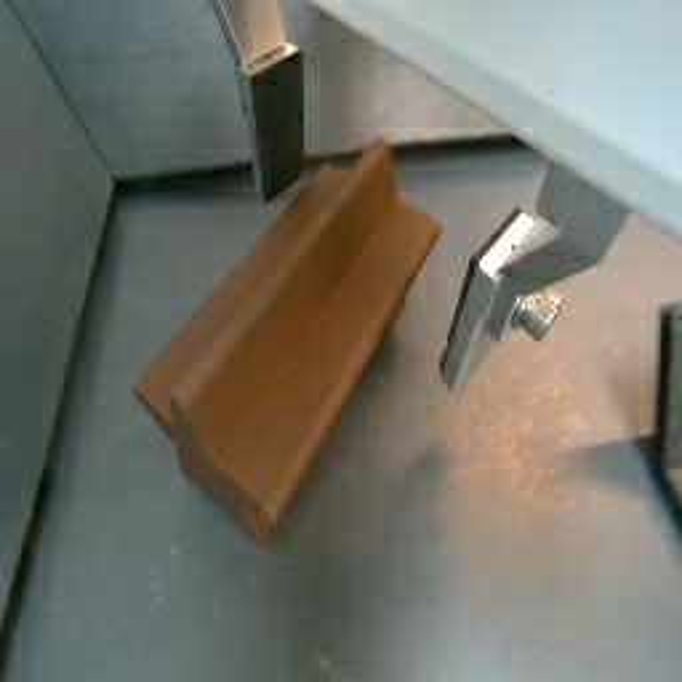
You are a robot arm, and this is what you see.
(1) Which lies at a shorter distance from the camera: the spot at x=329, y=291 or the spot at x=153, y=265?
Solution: the spot at x=329, y=291
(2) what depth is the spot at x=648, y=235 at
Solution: ~204 millimeters
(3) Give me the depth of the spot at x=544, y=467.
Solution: ~145 millimeters
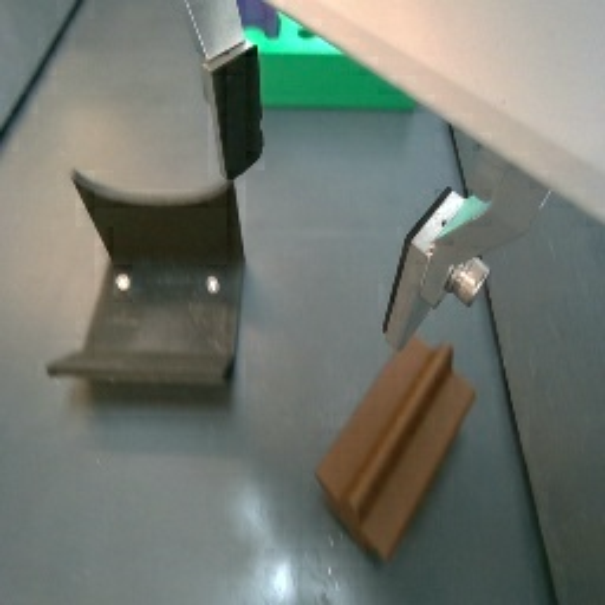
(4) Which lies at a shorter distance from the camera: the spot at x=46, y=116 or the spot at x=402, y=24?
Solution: the spot at x=402, y=24
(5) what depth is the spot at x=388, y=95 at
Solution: ~411 millimeters
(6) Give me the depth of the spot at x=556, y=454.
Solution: ~232 millimeters
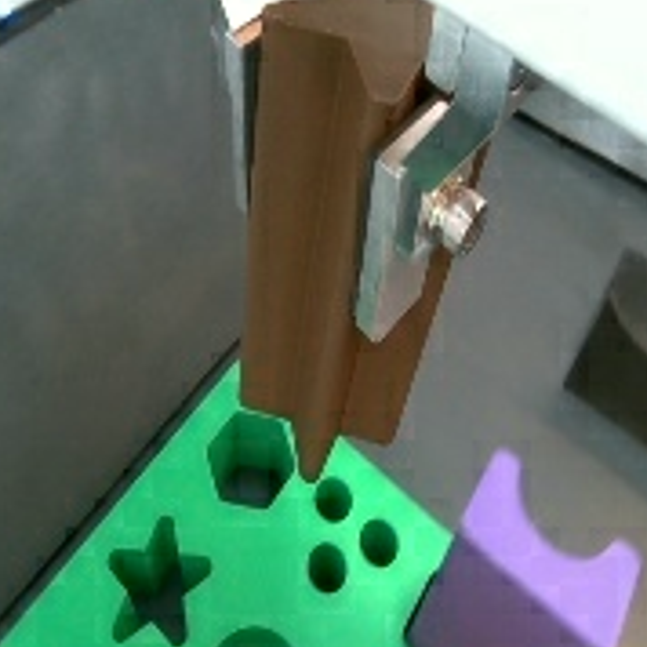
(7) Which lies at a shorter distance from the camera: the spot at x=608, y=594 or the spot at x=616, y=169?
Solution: the spot at x=608, y=594
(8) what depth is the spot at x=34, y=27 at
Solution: ~347 millimeters
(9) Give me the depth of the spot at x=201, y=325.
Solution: ~417 millimeters
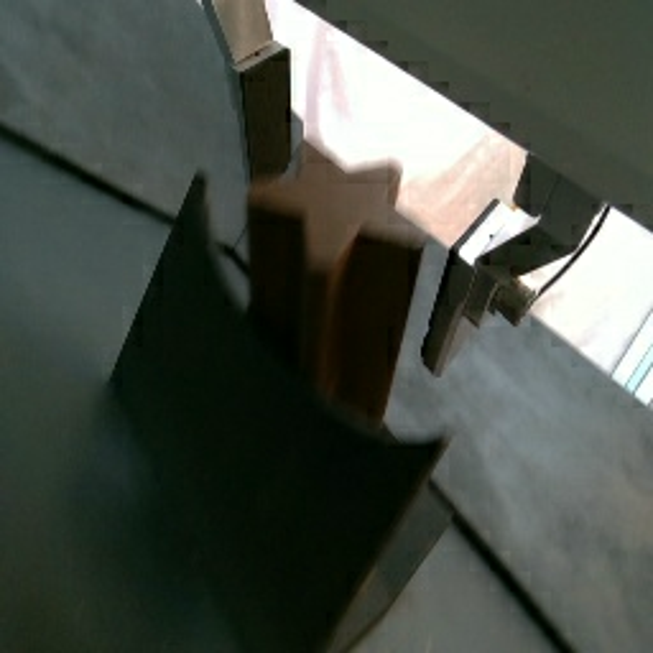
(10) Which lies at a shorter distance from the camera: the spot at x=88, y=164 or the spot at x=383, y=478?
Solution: the spot at x=383, y=478
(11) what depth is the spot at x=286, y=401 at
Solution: ~119 millimeters
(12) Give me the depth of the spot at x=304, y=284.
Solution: ~107 millimeters
